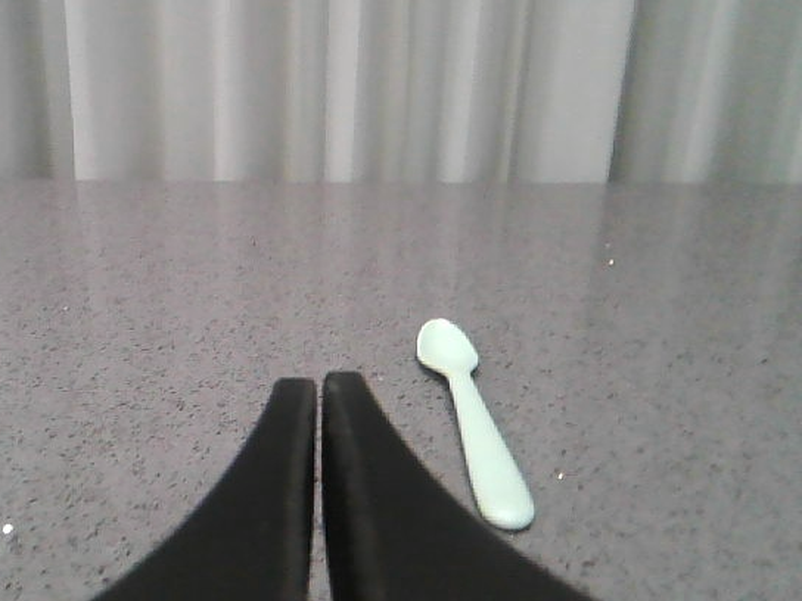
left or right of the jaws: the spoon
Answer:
Right
